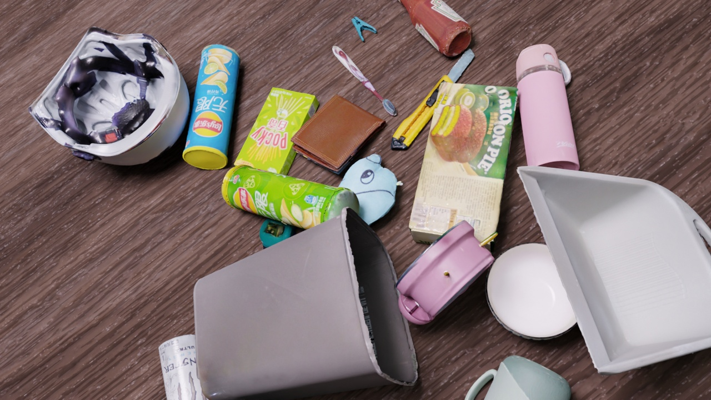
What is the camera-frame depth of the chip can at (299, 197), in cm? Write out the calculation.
Edges: (222, 182), (358, 213)
True span across the line of sight ≈ 20.0 cm
Span in pixels = √((358 − 222)² + (213 − 182)²) = 139 px
Focal length ≈ 510 px
Depth = focal length × true span / span in pixels = 510 × 20.0 / 139 = 73.4 cm
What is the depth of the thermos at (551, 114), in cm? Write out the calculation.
Edges: (542, 43), (555, 167)
True span across the line of sight ≈ 17.9 cm
Span in pixels = √((555 − 542)² + (167 − 43)²) = 125 px
Depth = focal length × true span / span in pixels = 510 × 17.9 / 125 = 73.0 cm
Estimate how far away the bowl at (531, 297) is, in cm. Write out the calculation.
Edges: (509, 248), (545, 339)
True span across the line of sight ≈ 12.1 cm
Span in pixels = √((545 − 509)² + (339 − 248)²) = 98 px
Depth = focal length × true span / span in pixels = 510 × 12.1 / 98 = 63.0 cm
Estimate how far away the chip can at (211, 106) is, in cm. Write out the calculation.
Edges: (219, 44), (203, 169)
True span across the line of sight ≈ 21.5 cm
Span in pixels = √((219 − 203)² + (169 − 44)²) = 126 px
Depth = focal length × true span / span in pixels = 510 × 21.5 / 126 = 87.0 cm
